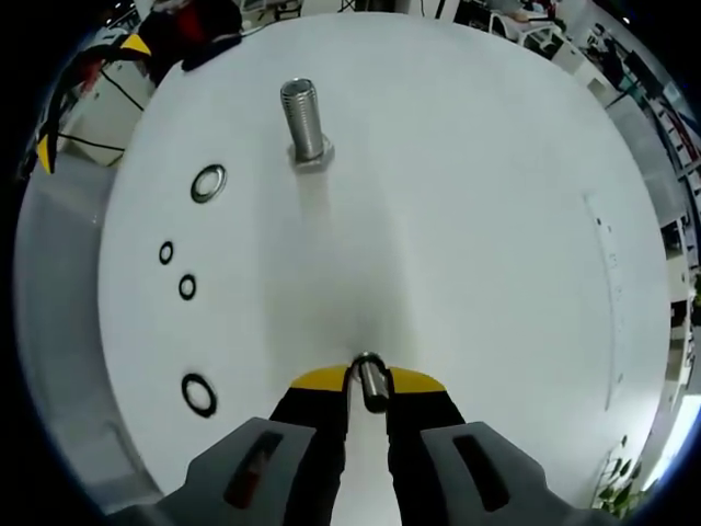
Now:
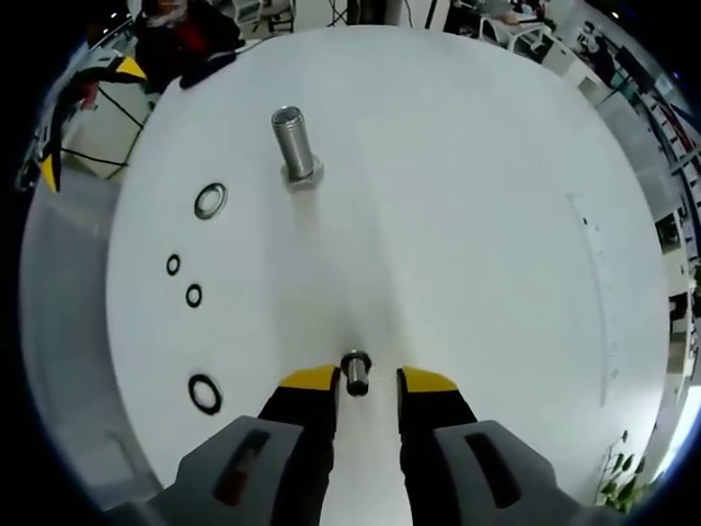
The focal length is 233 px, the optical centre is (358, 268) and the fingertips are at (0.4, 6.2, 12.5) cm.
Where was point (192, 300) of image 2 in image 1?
[186, 292]
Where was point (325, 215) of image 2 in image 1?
[334, 201]
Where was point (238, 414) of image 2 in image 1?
[247, 416]
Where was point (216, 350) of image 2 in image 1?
[209, 347]
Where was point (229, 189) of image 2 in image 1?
[229, 170]
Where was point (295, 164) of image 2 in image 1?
[303, 144]
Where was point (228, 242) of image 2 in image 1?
[226, 228]
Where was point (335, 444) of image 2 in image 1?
[346, 445]
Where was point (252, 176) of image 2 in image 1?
[255, 157]
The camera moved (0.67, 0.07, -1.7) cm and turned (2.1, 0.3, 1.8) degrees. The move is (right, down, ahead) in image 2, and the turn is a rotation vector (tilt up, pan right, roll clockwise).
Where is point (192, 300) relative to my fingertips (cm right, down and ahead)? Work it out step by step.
Match in image 1: (186, 292)
Lens distortion: too large to triangulate
Depth by eye ≈ 15.1 cm
Right of the camera ≈ -13.3 cm
Down from the camera ≈ 2.6 cm
Offset = (right, down, depth) − fingertips = (-13.3, 2.6, 15.1) − (0.4, 6.2, 12.5) = (-13.7, -3.6, 2.6) cm
Between the fingers? no
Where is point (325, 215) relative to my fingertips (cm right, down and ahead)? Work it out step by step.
Match in image 1: (334, 201)
Lens distortion: small
Corrected for the turn = (334, 201) rotated by (-2.1, -0.3, -1.8) degrees = (331, 211)
Disparity in x = 331 − 325 = 6 px, too small to triangulate
Depth by eye ≈ 16.8 cm
Right of the camera = (x − centre x) × depth / focal length = (325 − 358) × 16.8 / 233 = -2.4 cm
Down from the camera = (y − centre y) × depth / focal length = (215 − 268) × 16.8 / 233 = -3.8 cm
Offset = (right, down, depth) − fingertips = (-2.4, -3.8, 16.8) − (0.4, 6.2, 12.5) = (-2.8, -10.0, 4.3) cm
Between the fingers? no
